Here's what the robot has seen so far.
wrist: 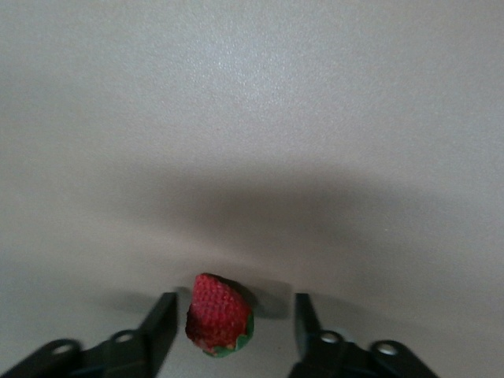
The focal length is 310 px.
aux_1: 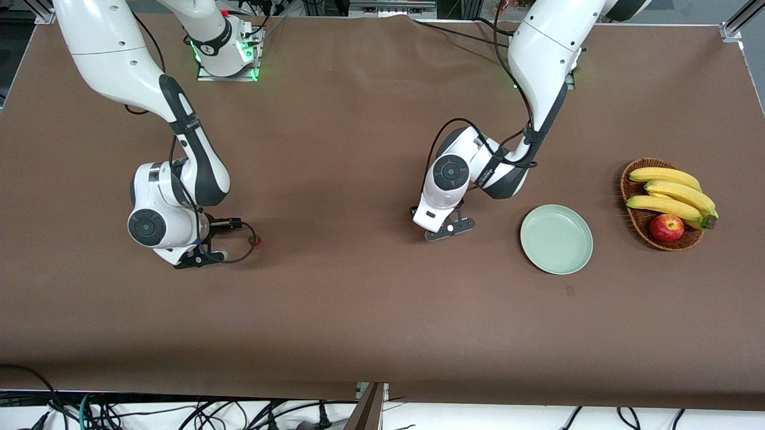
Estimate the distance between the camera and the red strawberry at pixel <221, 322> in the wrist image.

13.7cm.

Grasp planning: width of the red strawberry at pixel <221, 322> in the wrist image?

3.2cm.

